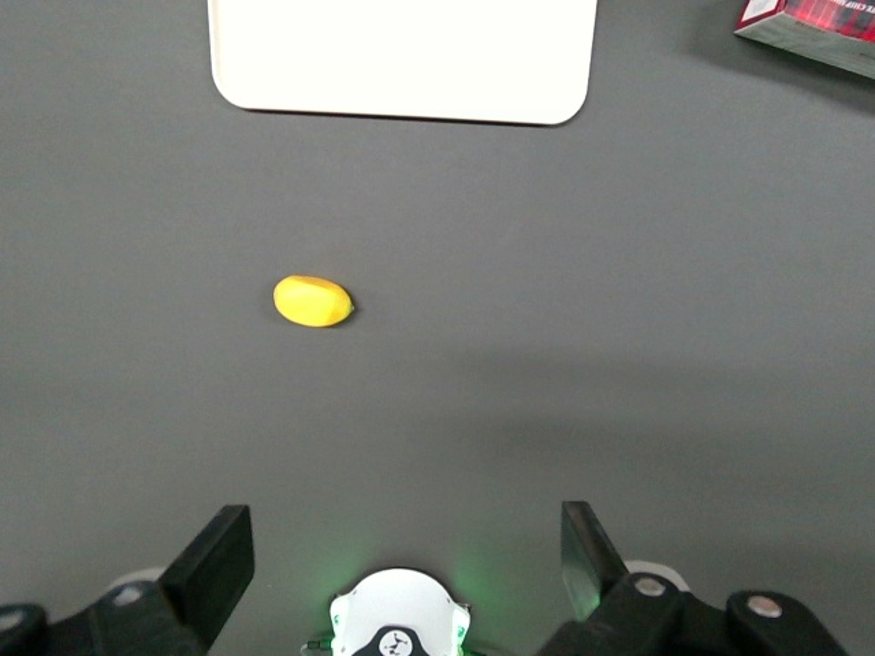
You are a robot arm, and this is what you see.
Operator: Please tell me how far I should go up or down in the gripper frame to center on the yellow oval lemon.
Robot: up: 1.9 centimeters
Operator: How deep is the yellow oval lemon relative to the fingertips, in the gripper's pointing direction?
a) 21.7 centimeters b) 78.6 centimeters c) 41.4 centimeters d) 149.5 centimeters
Robot: c
Operator: To center the gripper on the yellow oval lemon, go left or right?
a) left b) right
Robot: a
